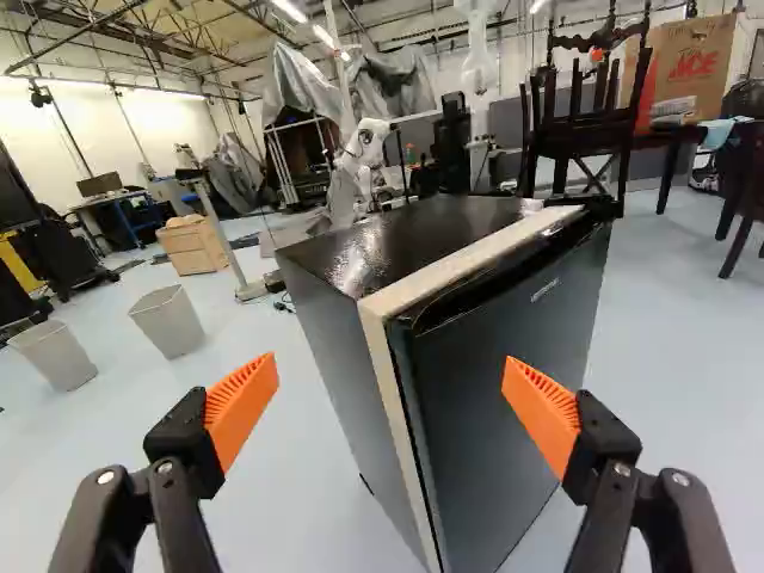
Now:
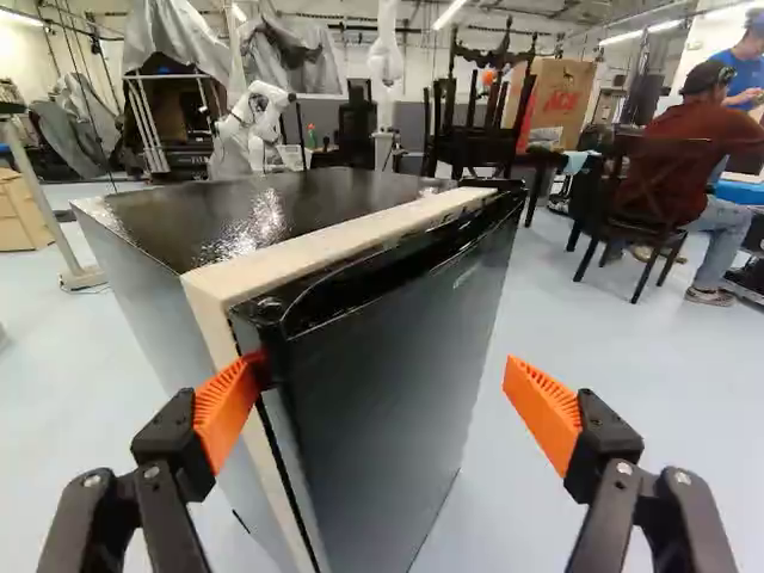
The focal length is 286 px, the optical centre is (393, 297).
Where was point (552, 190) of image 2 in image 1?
[694, 165]
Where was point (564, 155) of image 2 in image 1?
[701, 127]
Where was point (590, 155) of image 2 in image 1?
[737, 123]
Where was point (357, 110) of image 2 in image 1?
[451, 123]
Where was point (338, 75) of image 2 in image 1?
[432, 92]
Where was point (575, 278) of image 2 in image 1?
[722, 274]
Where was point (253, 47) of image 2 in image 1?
[358, 85]
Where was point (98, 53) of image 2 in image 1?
[243, 113]
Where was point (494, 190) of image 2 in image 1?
[581, 207]
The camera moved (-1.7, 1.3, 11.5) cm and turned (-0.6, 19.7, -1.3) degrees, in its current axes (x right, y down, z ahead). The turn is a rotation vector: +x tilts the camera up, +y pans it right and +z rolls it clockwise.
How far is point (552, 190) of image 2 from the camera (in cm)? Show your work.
Match in image 1: (694, 165)
Lens distortion: too large to triangulate
Depth ≈ 411.2 cm
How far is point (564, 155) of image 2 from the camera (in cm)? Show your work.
Match in image 1: (701, 127)
Lens distortion: too large to triangulate
Depth ≈ 202.6 cm
